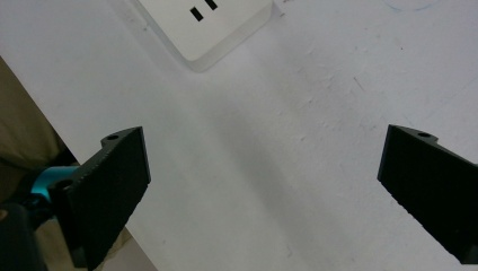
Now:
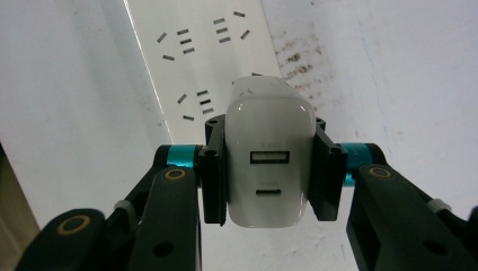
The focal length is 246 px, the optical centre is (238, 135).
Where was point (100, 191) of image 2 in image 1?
[114, 105]
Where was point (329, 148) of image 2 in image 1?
on the gripper
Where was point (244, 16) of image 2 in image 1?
out of view
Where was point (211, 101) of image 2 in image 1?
out of view
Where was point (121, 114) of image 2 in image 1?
[111, 34]
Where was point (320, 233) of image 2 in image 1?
[327, 73]
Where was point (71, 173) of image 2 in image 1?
[86, 98]
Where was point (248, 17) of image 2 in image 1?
out of view
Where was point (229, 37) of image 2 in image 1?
out of view
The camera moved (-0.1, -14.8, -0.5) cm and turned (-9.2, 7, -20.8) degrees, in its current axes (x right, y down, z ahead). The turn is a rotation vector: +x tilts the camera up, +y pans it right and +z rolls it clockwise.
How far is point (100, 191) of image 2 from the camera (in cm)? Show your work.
In image 1: (114, 105)
Lens distortion: small
With the camera's turn undone = (114, 105) rotated by (9.2, -7, 20.8) degrees = (96, 7)
Shift in y = 7 - 191 = -184 px
Pixels from centre = 7 - 135 = -128 px
Depth = (focal length * move down - pixels from centre * move ahead) / shift = (246 * (-14.8) - (-128) * (-0.5)) / (-184) = (-3640.8 - 64) / (-184) = -3704.8 / (-184) = 20.1 cm
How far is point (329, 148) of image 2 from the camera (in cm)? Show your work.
In image 1: it moves with the camera, so can't triangulate
Depth by eye ≈ 8.3 cm
